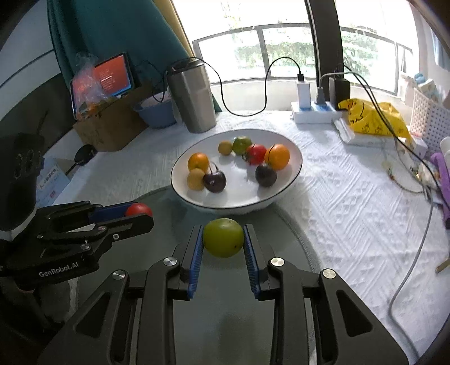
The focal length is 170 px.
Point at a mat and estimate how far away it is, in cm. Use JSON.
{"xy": [292, 238], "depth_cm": 15.8}
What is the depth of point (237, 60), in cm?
156.2
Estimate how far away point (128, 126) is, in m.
0.45
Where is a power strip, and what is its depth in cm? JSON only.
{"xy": [315, 112], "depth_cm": 29.5}
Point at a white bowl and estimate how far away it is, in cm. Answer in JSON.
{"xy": [281, 193], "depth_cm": 16.7}
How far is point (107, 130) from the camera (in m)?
0.38
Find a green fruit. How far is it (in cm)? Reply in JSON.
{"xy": [223, 237], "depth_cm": 10.7}
